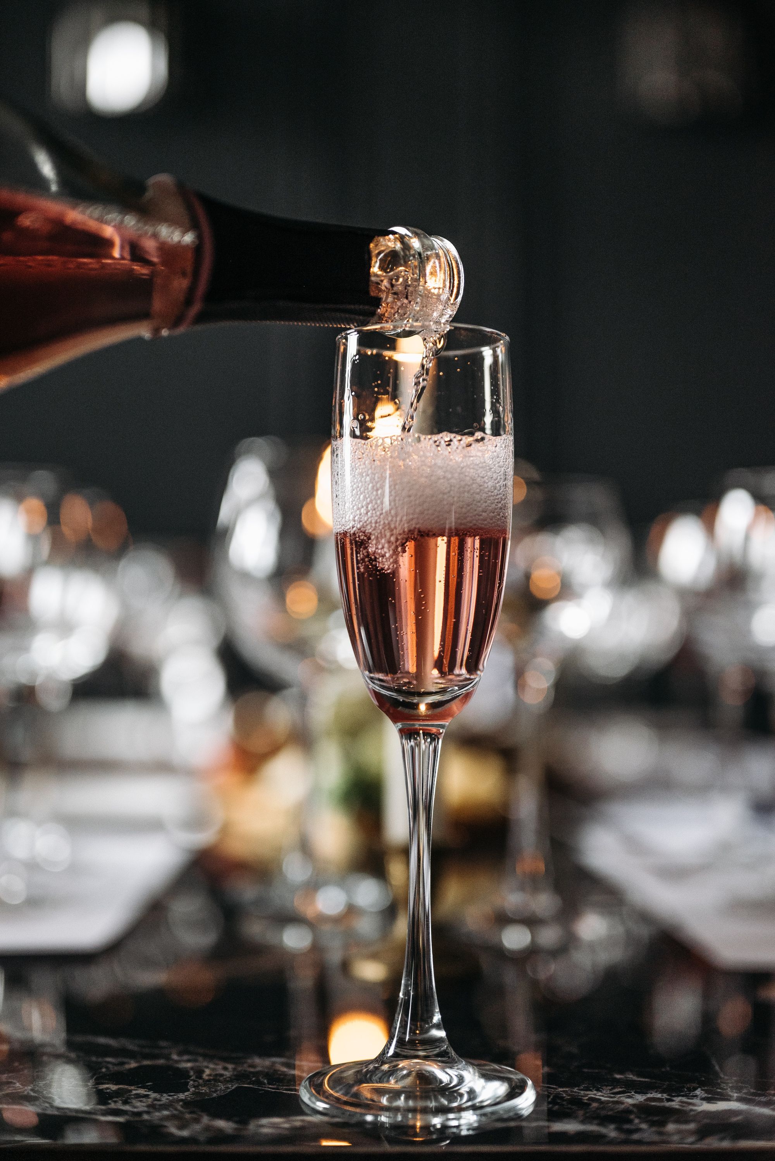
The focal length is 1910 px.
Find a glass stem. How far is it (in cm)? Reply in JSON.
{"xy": [419, 948], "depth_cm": 52.8}
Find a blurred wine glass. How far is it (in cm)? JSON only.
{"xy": [310, 677], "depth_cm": 82.1}
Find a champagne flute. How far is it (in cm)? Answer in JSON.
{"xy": [422, 657], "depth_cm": 54.1}
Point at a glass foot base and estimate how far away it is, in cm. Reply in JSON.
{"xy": [418, 1094], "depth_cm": 51.3}
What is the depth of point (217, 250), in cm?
57.1
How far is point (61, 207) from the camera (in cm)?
59.1
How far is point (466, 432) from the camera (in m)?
0.536
